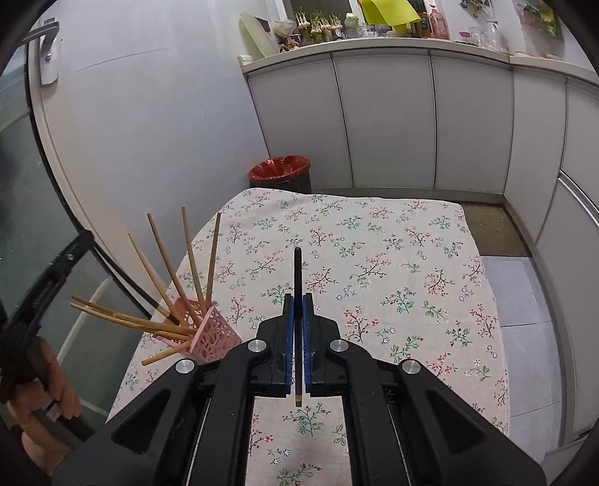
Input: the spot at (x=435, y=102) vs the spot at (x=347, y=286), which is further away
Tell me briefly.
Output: Looks like the spot at (x=435, y=102).
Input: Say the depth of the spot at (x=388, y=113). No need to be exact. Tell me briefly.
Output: 31 in or so.
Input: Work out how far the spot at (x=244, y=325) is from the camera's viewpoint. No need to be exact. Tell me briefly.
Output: Maybe 14 in.
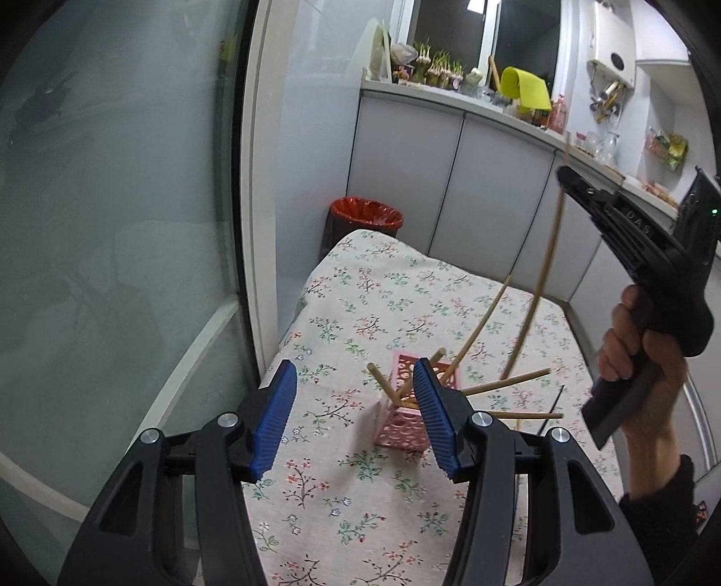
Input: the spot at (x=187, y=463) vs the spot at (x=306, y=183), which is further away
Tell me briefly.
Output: Looks like the spot at (x=306, y=183).
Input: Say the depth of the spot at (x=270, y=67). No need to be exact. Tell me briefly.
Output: 7 in or so.
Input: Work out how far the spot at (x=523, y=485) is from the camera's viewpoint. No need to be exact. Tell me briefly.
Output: Maybe 10 in.
